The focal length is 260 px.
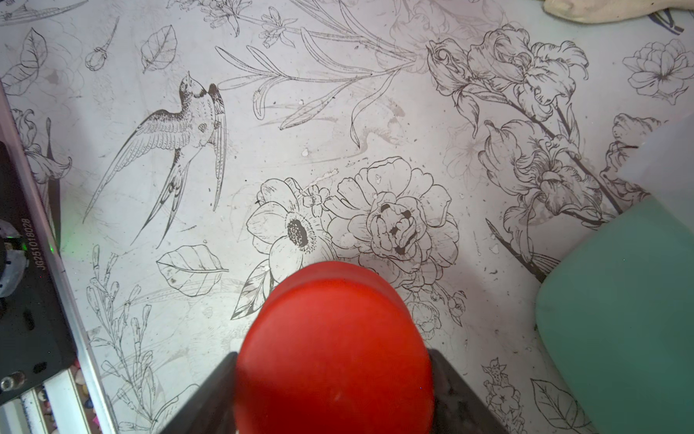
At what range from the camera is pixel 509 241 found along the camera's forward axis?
22.5 centimetres

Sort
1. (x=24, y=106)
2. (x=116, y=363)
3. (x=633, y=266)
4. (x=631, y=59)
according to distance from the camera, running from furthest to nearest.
(x=631, y=59) → (x=24, y=106) → (x=116, y=363) → (x=633, y=266)

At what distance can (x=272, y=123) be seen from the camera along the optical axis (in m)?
0.231

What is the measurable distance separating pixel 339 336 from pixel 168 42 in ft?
0.971

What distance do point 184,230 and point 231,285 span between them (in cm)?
6.0

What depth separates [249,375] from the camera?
8.0cm

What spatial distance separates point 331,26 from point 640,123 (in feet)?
0.939

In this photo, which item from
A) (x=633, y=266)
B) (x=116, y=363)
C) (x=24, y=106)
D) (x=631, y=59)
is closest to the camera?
(x=633, y=266)

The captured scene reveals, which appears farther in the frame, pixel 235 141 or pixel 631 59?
pixel 631 59

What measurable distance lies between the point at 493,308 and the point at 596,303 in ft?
0.210

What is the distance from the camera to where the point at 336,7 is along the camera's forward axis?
25.0 centimetres

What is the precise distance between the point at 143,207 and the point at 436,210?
0.825 ft

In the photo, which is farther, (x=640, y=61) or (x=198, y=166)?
(x=640, y=61)

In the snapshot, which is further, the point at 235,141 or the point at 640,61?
the point at 640,61

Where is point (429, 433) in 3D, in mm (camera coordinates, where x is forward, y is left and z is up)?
(88, -27, -66)

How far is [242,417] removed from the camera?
7.7 centimetres

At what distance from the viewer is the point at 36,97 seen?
22.5 centimetres

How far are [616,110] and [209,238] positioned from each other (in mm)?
372

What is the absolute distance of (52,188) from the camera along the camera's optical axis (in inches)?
8.45

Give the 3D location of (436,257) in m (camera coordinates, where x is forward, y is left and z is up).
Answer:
(0.221, -0.073, -0.031)

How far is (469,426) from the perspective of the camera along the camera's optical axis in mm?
65

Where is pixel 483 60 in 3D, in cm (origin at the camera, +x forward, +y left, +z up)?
(24.8, -12.4, 13.4)

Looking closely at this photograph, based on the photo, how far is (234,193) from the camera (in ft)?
0.724
